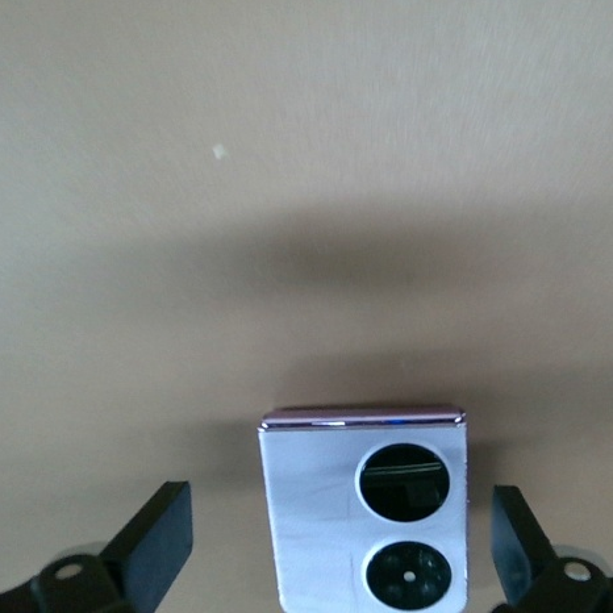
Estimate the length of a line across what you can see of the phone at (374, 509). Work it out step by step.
True span ≈ 7.0 cm
Endpoints: (269, 509), (466, 509)
Span in pixels = 466 − 269 = 197 px
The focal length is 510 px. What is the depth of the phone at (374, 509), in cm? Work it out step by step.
Depth = focal length × true span ÷ span in pixels = 510 × 7.0 ÷ 197 = 18.1 cm
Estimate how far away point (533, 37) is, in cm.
15.6
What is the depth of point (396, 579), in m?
0.18
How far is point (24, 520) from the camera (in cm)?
20.9
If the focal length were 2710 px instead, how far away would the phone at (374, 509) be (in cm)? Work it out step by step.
Depth = focal length × true span ÷ span in pixels = 2710 × 7.0 ÷ 197 = 96.3 cm
